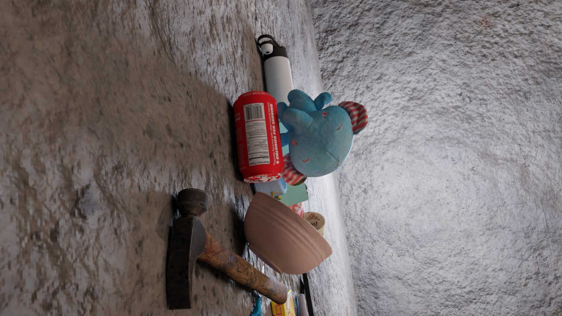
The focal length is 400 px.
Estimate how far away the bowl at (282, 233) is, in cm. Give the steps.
Edges: (253, 196), (328, 257)
Real size across the line of sight ≈ 15.0 cm
Apparent size = √((328 - 253)² + (257 - 196)²) = 97 px
Distance from the camera = focal length · real size / apparent size = 400 · 15.0 / 97 = 61.9 cm
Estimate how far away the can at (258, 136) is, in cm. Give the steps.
Edges: (254, 91), (262, 182)
Real size across the line of sight ≈ 15.3 cm
Apparent size = √((262 - 254)² + (182 - 91)²) = 91 px
Distance from the camera = focal length · real size / apparent size = 400 · 15.3 / 91 = 67.3 cm
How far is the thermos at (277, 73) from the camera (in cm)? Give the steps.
Edges: (269, 34), (282, 102)
Real size across the line of sight ≈ 16.5 cm
Apparent size = √((282 - 269)² + (102 - 34)²) = 69 px
Distance from the camera = focal length · real size / apparent size = 400 · 16.5 / 69 = 95.7 cm
